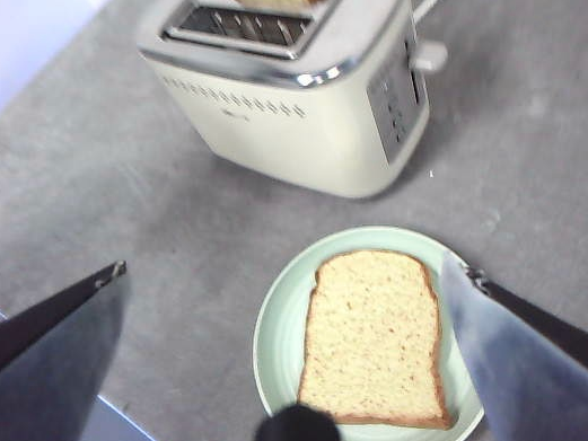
- Does the end effector need a leftward or rightward shift to align with the bread at (373, 322)?
- right
- how far ahead of the gripper tips is the toaster along its axis
A rough figure will do.
- 277 mm
- Could you work out the full three-part move from my fingertips to the plate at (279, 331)? A rough figure will do.
- 9 mm to the left / 221 mm down / 258 mm forward
- What direction, left or right, puts the gripper in line with the toaster?
- right
- According to the camera on the gripper, do we move up or down to point at the bread at (373, 322)?
- down
